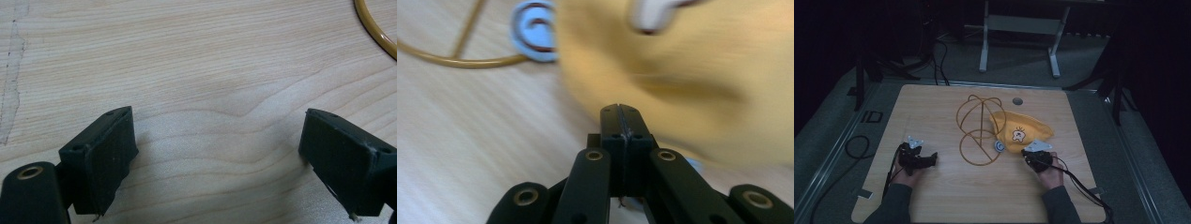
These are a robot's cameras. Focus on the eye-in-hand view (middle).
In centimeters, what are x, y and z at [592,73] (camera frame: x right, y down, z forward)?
(-0.2, -2.2, 12.1)

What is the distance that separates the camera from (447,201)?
10.7cm

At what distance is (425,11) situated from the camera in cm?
16.2

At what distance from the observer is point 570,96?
0.151 metres

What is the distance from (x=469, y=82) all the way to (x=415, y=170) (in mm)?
60

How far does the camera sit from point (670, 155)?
0.241 ft

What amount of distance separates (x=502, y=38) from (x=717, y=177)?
18.8 centimetres

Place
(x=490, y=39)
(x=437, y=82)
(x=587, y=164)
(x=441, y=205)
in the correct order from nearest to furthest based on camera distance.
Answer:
(x=587, y=164)
(x=441, y=205)
(x=437, y=82)
(x=490, y=39)

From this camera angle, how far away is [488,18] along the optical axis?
0.559 ft

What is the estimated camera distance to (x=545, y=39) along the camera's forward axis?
0.147 metres

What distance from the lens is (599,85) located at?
0.118 metres

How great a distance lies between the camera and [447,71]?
142 mm

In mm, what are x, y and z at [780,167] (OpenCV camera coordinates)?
(139, 42, 156)

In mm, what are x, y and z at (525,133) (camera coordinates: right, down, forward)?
(-44, 13, 132)

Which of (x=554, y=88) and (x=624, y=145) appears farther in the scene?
(x=554, y=88)

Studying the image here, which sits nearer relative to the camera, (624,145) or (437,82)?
(624,145)

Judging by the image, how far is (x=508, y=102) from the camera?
0.140m

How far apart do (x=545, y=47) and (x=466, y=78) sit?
0.057m

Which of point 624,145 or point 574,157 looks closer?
point 624,145

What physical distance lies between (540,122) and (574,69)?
0.043 meters

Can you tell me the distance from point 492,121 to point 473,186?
39 mm

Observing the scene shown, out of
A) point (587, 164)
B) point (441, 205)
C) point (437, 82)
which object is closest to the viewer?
point (587, 164)
